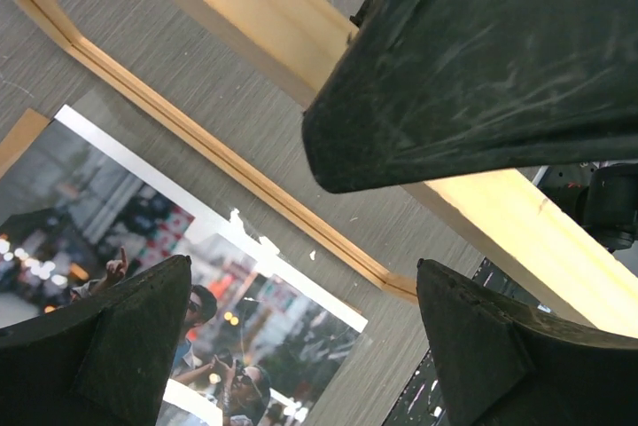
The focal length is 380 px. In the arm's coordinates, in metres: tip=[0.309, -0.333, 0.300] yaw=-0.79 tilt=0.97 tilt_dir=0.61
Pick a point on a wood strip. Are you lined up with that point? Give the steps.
Wood strip: at (31, 123)
Spot straight below the gripper: (242, 250)
Error right in the image ≈ -0.205 m
Error up in the image ≈ 0.121 m
Image right, in the arm's axes = (cos(yaw), sin(yaw)) = (cos(-0.79), sin(-0.79)) = (0.704, -0.710)
Image up, in the arm's axes = (-sin(yaw), cos(yaw)) = (0.710, 0.704)
Move = error right × image right + error up × image up = -0.205 × (0.704, -0.710) + 0.121 × (0.710, 0.704) = (-0.058, 0.231) m
Goal = tip + move = (0.309, -0.333) + (-0.058, 0.231) = (0.251, -0.102) m
Length of the move = √((-0.058)² + 0.231²) = 0.238 m
Lined up (within 0.02 m)? 0.238 ≥ 0.02, so no
